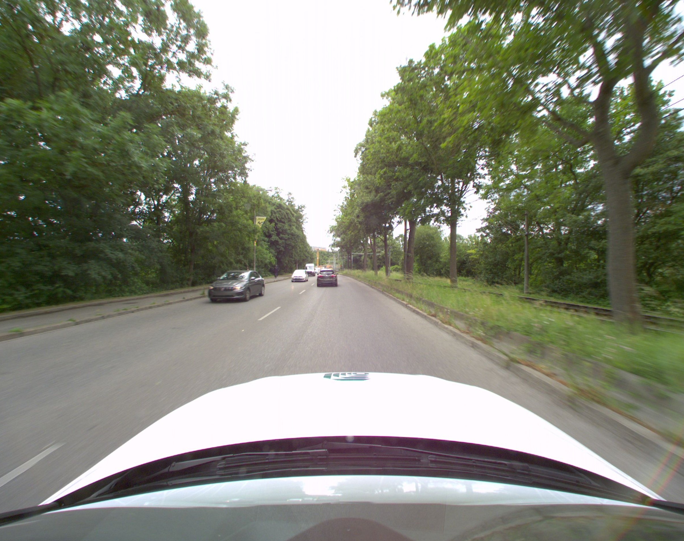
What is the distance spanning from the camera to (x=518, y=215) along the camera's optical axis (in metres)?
28.2

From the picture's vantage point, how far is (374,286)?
20.9 meters

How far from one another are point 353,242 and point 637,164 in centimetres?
4084

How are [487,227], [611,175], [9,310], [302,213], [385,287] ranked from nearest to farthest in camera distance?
[611,175], [9,310], [385,287], [487,227], [302,213]

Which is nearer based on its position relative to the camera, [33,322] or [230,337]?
[230,337]

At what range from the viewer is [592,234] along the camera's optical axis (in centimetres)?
1934

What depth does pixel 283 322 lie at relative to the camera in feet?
26.0

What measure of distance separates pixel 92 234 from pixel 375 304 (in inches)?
652

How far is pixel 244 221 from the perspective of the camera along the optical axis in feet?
81.3

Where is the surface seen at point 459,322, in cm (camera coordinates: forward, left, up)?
(661, -281, -122)

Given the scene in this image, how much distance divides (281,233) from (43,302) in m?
39.6

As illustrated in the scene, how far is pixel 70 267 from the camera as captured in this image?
10.7m

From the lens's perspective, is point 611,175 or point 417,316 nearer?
point 611,175

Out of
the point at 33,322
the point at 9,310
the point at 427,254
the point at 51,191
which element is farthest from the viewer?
the point at 427,254

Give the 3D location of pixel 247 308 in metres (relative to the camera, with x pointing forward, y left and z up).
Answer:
(10.85, 3.70, -1.44)

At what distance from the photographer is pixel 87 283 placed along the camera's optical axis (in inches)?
465

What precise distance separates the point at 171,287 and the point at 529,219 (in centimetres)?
3067

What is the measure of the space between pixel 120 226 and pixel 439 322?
16.7 m

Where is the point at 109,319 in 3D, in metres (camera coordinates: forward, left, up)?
(8.60, 7.16, -1.49)

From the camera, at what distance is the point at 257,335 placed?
20.7 feet

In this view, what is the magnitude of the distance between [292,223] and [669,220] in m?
46.9

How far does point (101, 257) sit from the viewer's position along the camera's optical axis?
43.2ft

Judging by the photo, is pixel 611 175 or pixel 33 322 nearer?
pixel 611 175
